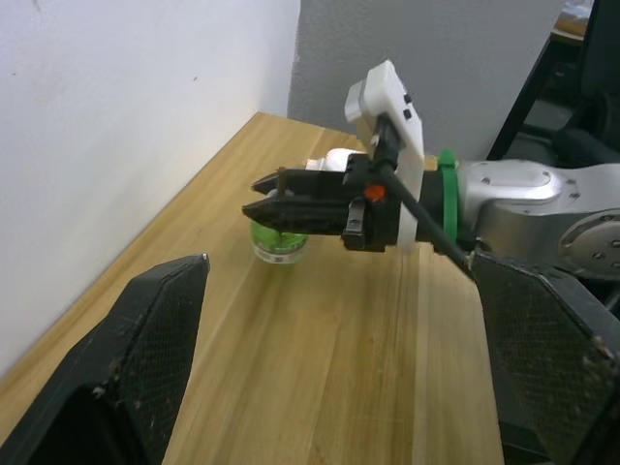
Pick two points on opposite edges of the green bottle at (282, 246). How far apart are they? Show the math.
True size ≈ 4.0 cm
Edge pixels: (251, 239), (302, 252)
Apparent size = √((302 - 251)² + (252 - 239)²) = 53 px
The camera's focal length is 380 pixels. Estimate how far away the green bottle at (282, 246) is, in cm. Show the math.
Distance from the camera = focal length × true size / apparent size = 380 × 4.0 / 53 = 28.7 cm
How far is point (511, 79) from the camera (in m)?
0.594
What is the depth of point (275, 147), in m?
0.434
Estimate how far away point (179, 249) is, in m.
0.291
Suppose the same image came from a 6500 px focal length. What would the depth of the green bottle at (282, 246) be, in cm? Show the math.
Distance from the camera = focal length × true size / apparent size = 6500 × 4.0 / 53 = 490.6 cm
